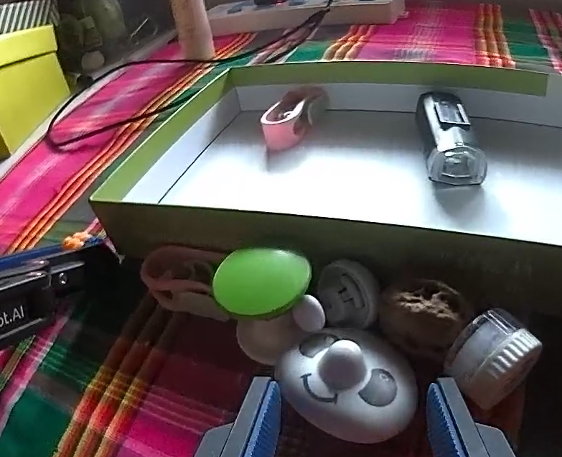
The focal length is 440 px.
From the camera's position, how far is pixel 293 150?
25.1 centimetres

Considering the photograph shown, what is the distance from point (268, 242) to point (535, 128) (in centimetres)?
17.3

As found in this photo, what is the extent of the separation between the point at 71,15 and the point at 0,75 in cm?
21.0

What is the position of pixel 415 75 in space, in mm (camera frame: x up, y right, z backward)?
(92, 76, -242)

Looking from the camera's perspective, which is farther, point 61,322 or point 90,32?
point 90,32

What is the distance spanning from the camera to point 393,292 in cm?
13.1

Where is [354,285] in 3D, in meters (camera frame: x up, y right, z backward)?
(-0.018, 0.024, -0.141)

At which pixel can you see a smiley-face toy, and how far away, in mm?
(346,382), 114 mm

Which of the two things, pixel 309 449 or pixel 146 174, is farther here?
pixel 146 174

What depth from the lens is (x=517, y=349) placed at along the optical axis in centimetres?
10.4

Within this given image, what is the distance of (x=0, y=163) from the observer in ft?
1.281

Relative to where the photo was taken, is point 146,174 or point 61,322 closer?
point 61,322

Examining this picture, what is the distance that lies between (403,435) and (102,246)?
0.505 ft

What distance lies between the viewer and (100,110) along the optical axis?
39.6cm

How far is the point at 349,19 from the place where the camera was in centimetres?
43.3

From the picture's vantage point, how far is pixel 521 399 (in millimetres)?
117

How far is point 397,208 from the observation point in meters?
0.195

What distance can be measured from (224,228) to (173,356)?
53mm
